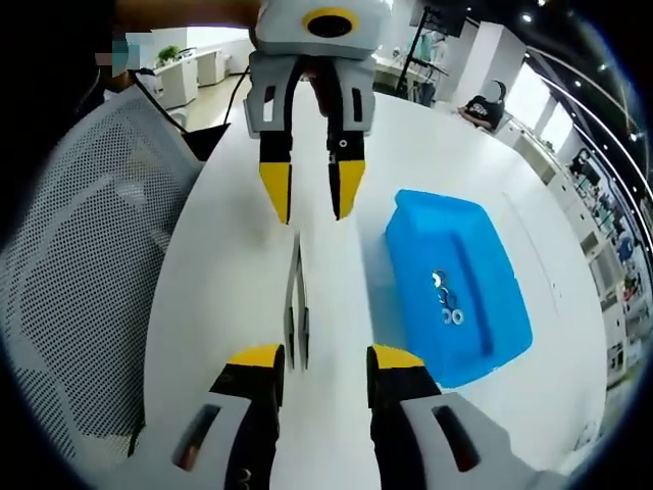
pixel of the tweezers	303,307
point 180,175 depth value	21.6 cm.
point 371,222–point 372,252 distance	4.0 cm.
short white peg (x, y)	Not visible.
